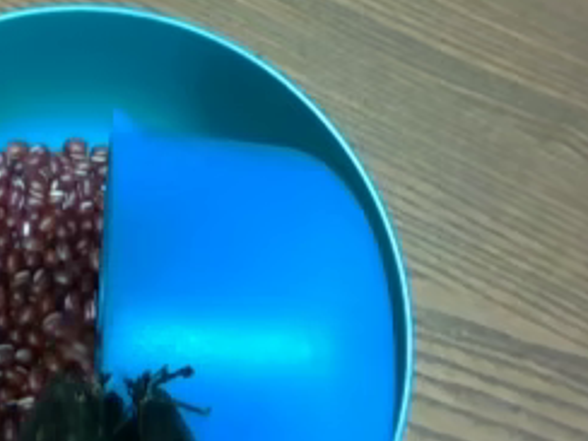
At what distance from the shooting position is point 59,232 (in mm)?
238

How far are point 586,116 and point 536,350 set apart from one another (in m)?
0.106

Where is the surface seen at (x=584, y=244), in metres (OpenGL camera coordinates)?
(0.117, -0.009, -0.358)

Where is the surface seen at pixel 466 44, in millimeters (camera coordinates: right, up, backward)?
(74, 78, -359)

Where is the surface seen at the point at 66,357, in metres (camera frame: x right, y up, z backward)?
(-0.067, -0.041, -0.226)

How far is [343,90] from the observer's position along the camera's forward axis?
33.7 cm

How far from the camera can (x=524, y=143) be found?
359 millimetres

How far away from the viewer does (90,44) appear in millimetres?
215

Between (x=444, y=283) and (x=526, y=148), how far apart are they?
2.83 inches

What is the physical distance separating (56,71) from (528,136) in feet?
0.713

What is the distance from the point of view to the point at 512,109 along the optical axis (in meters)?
0.360

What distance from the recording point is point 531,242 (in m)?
0.351

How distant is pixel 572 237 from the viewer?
35.7 centimetres

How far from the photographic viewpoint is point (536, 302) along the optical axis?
0.346 m

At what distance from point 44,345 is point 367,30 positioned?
0.200m

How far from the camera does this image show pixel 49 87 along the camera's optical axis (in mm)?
230

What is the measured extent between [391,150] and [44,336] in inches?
6.77

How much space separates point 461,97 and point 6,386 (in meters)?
0.228
